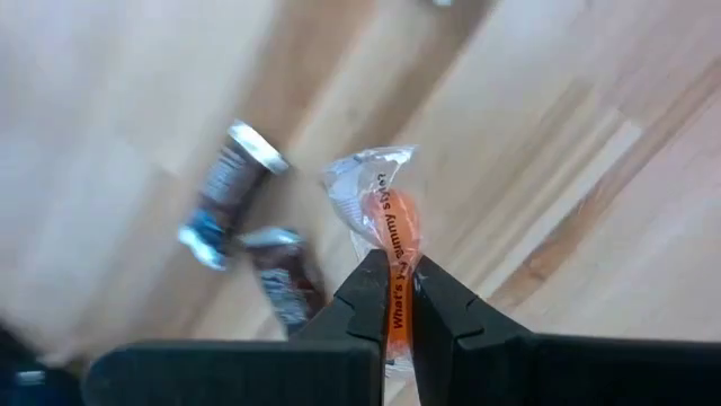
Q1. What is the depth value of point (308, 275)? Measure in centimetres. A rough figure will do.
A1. In camera coordinates, point (308, 275) has a depth of 21 cm.

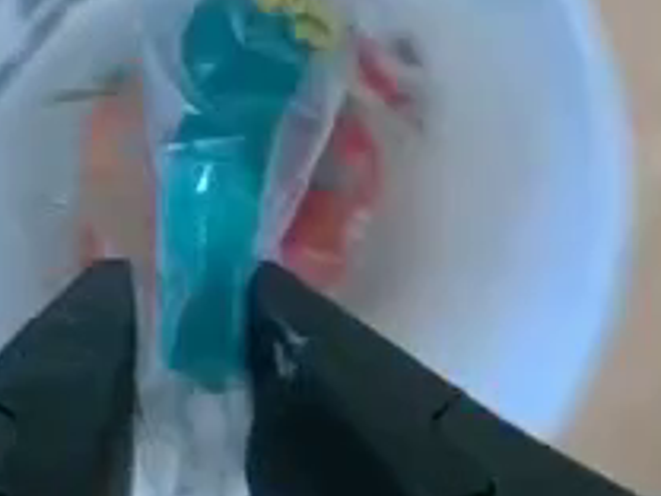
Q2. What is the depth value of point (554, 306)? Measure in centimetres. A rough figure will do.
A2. In camera coordinates, point (554, 306) has a depth of 19 cm.

